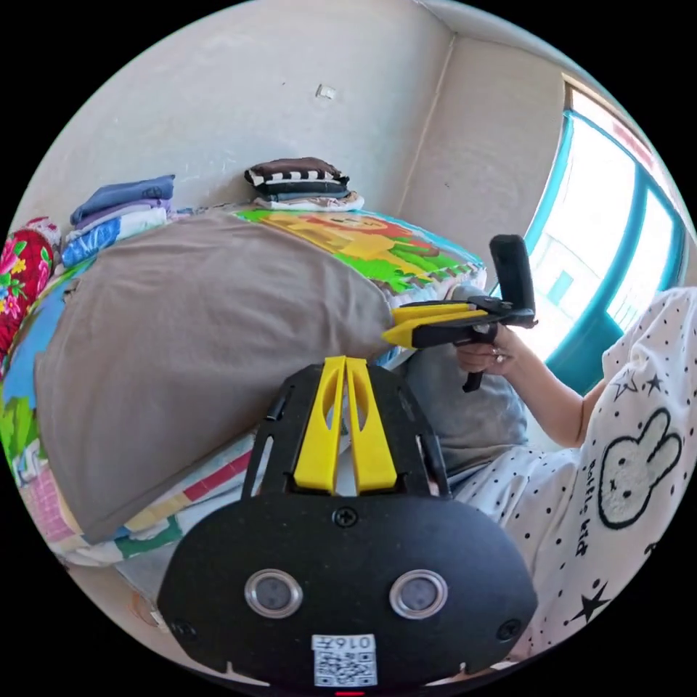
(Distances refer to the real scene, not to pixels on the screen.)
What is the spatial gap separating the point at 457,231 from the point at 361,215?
3.925ft

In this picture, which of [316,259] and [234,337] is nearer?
[234,337]

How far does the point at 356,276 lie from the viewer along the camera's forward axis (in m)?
0.285

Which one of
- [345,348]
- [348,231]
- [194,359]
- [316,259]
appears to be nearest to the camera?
[194,359]

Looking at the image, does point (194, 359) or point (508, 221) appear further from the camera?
point (508, 221)

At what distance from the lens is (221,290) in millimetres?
202

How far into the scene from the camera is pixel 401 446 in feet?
0.230

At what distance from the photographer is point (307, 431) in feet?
0.250

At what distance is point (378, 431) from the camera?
0.076 meters

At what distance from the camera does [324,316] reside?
222 mm

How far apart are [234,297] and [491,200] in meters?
2.029

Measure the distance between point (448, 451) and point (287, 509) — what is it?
402mm

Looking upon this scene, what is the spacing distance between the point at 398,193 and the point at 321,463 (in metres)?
2.197

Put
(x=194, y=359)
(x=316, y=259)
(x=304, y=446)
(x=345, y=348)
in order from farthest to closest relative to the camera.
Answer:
(x=316, y=259)
(x=345, y=348)
(x=194, y=359)
(x=304, y=446)

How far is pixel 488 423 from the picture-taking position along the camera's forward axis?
0.337 m

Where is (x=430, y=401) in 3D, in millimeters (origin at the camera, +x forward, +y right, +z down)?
(444, 184, 106)

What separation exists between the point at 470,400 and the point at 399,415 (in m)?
0.374

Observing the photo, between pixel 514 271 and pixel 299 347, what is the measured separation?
0.241 meters

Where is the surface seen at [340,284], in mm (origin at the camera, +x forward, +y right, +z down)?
(263, -14, -94)

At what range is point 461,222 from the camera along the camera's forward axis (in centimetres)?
140.8

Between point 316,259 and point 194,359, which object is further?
point 316,259

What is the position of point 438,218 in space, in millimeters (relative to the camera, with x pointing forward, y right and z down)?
(1521, 800, -1242)

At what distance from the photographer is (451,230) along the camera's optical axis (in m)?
1.494
